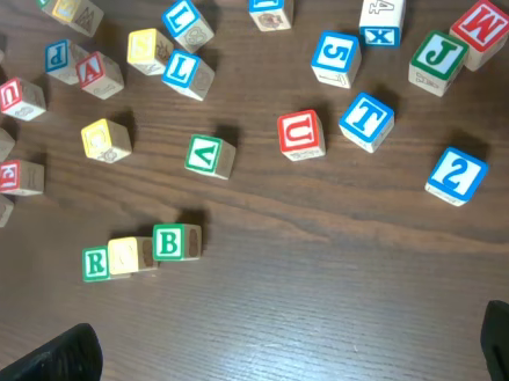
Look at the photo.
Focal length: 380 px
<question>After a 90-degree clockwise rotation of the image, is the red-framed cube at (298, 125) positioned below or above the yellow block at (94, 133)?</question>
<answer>below</answer>
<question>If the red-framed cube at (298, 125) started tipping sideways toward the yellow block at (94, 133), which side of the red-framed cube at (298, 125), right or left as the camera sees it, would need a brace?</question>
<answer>left</answer>
